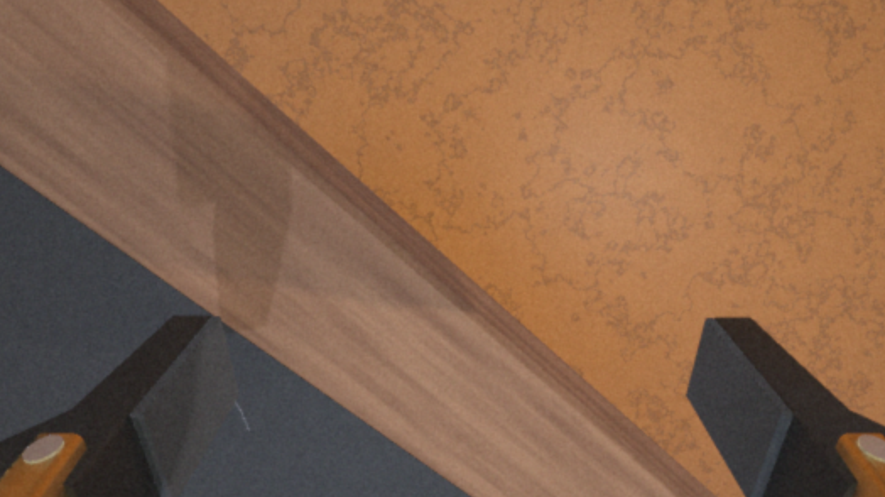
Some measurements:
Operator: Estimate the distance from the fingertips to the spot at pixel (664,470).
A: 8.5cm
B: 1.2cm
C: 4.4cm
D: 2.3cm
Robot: A
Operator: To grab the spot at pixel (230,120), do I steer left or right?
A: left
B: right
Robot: A
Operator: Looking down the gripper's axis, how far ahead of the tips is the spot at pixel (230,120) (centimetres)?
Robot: 2.1cm
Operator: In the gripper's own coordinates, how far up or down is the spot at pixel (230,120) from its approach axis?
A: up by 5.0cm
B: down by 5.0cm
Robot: A
